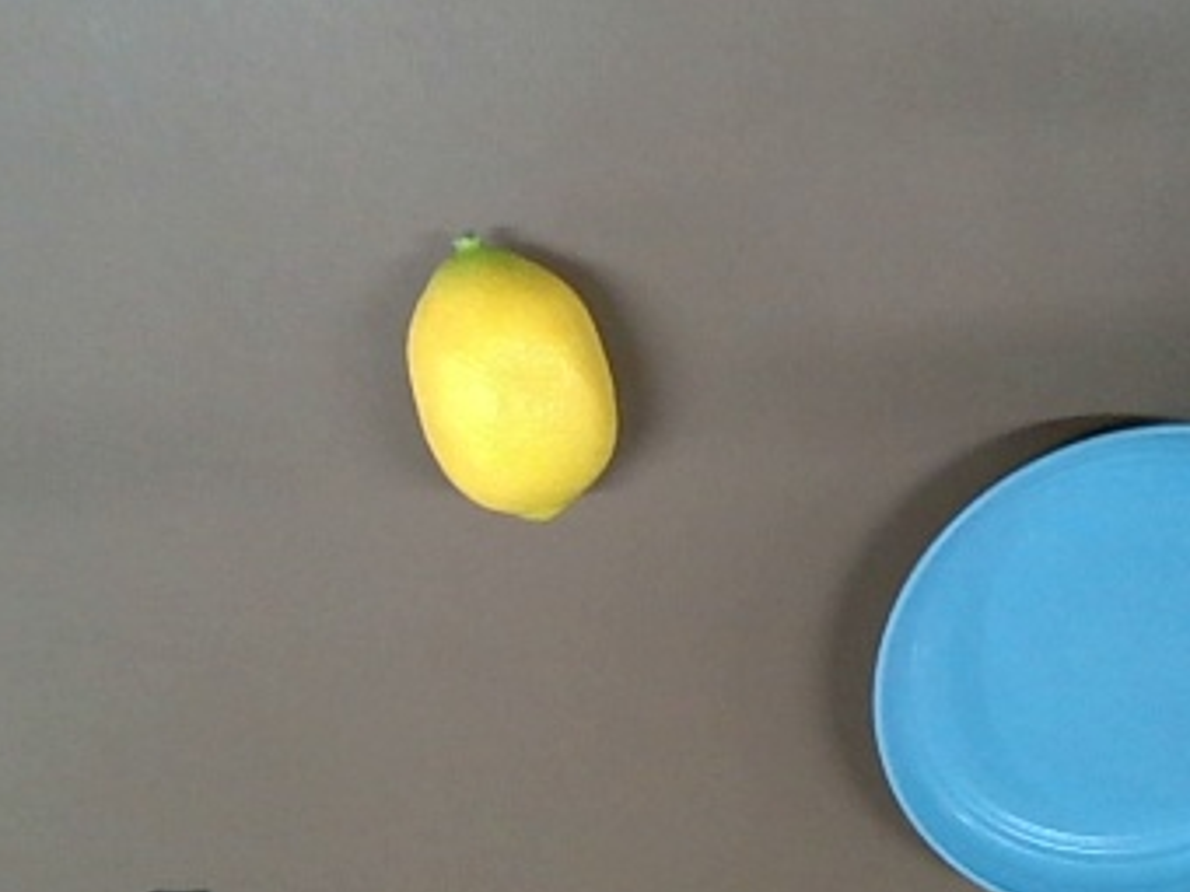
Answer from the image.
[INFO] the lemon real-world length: 93 mm
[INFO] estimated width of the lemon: 60 mm
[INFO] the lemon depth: 412 mm
